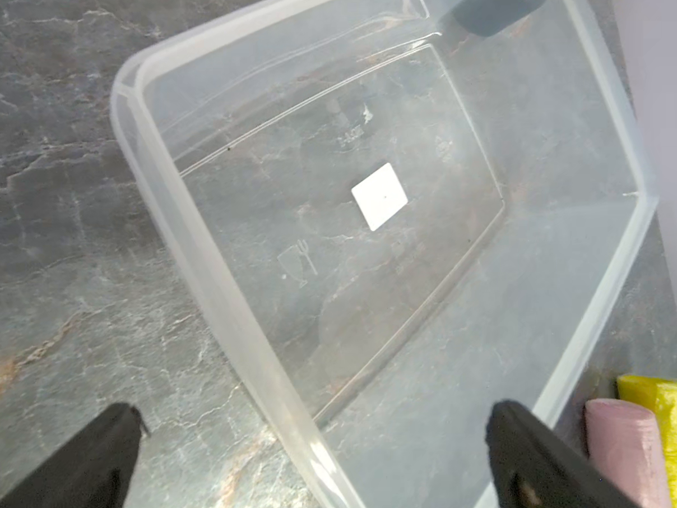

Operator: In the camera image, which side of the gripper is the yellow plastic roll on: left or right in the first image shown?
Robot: right
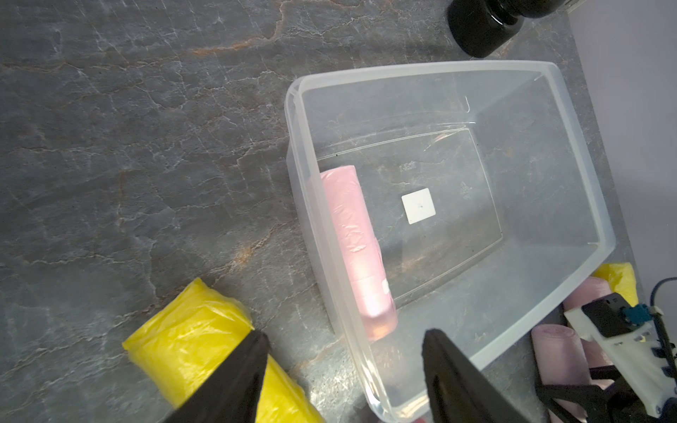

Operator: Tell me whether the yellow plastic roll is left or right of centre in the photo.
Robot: left
